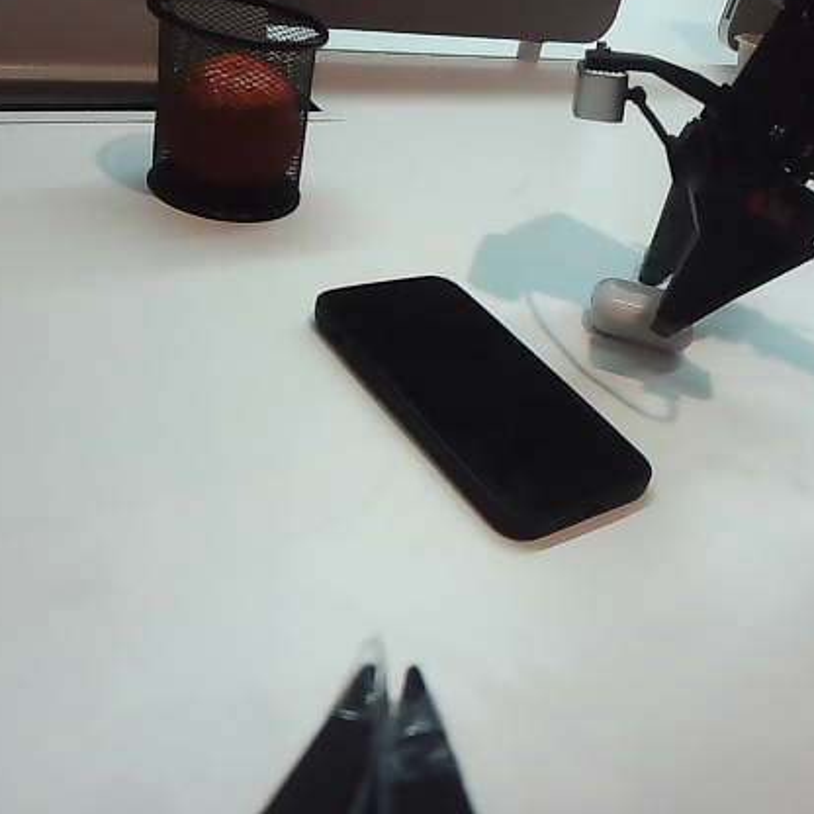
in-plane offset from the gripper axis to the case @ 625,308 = right by 8.4 cm and down by 12.4 cm
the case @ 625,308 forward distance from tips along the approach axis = 34.4 cm
